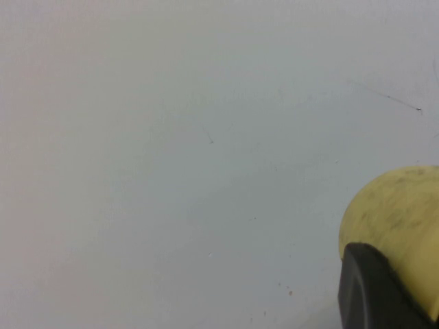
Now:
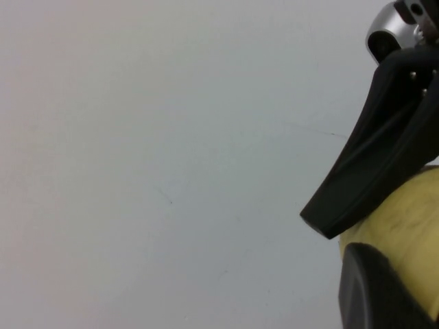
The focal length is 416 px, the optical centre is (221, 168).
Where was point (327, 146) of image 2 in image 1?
[391, 106]
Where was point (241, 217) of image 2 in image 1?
[289, 166]
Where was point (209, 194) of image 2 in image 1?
[261, 137]
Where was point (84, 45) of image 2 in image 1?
out of view
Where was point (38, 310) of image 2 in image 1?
[83, 222]
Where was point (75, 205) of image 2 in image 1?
[129, 127]
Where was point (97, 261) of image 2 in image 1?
[143, 185]
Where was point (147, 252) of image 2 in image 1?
[191, 185]
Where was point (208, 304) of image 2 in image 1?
[243, 245]
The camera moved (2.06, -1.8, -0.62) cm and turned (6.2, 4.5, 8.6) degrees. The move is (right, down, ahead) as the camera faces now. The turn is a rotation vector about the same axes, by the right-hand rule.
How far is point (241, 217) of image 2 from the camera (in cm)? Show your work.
Match in image 1: (289, 166)
Lens distortion: small
Without the rotation = (289, 166) rotated by (-6.2, -4.5, -8.6) degrees = (258, 203)
Parallax in x = 258 - 241 = 17 px
Pixels from centre = 258 - 221 = 37 px
Depth = (focal length * move right - pixels from centre * move ahead) / parallax = (416 * 2.06 - 37 * (-0.62)) / 17 = (856.96 - (-22.94)) / 17 = 879.9 / 17 = 51.8 cm
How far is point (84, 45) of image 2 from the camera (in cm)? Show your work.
Match in image 1: out of view, so can't triangulate
Depth by eye: about 44.2 cm
